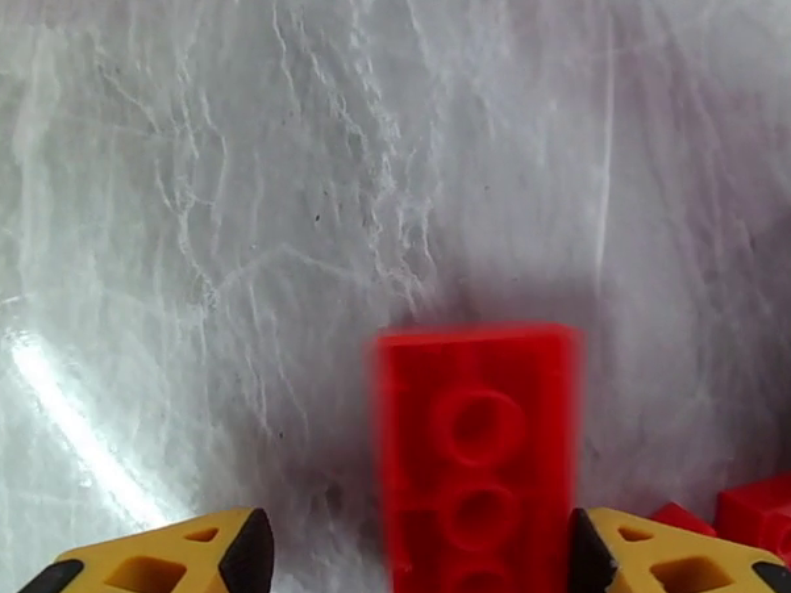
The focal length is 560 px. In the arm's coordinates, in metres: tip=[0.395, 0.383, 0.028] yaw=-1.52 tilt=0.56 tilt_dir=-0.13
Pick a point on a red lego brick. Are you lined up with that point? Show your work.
Red lego brick: pixel (477, 420)
Going straight down, the gripper lands at: (424, 537)
Offset right in the image ≈ 0.007 m
Offset up in the image ≈ 0.024 m
Image right, in the arm's axes = (cos(yaw), sin(yaw)) = (cos(-1.52), sin(-1.52)) = (0.051, -0.999)
Image up, in the arm's axes = (-sin(yaw), cos(yaw)) = (0.999, 0.051)
Move = offset right · image right + offset up · image up = 0.007 · (0.051, -0.999) + 0.024 · (0.999, 0.051) = (0.024, -0.006) m
Goal = tip + move = (0.395, 0.383) + (0.024, -0.006) = (0.419, 0.377) m
Distance to move = √(0.024² + (-0.006)²) = 0.025 m
Lined up (within 0.02 m)? 0.025 ≥ 0.02, so no
